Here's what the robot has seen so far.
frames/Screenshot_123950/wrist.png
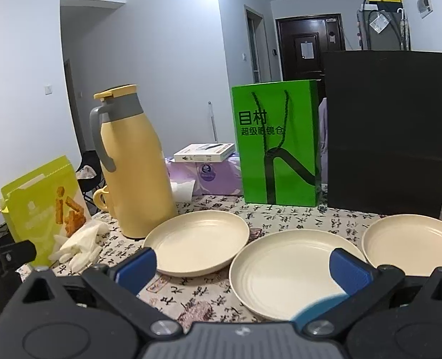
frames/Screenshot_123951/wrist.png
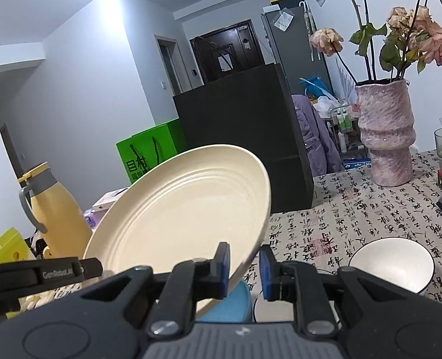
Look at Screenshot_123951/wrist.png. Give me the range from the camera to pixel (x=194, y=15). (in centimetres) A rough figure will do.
About 433 centimetres
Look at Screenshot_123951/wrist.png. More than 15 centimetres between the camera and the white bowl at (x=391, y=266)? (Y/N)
Y
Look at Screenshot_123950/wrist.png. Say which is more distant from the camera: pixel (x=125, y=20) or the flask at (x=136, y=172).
Pixel (x=125, y=20)
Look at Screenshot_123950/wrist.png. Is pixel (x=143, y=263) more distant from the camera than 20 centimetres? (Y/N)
N
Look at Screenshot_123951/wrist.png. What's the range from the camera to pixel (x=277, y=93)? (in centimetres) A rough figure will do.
About 51 centimetres
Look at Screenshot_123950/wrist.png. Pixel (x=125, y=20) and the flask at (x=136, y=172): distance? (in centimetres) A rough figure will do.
About 352 centimetres
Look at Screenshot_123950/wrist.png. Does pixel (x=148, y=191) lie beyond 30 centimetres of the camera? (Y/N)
Y
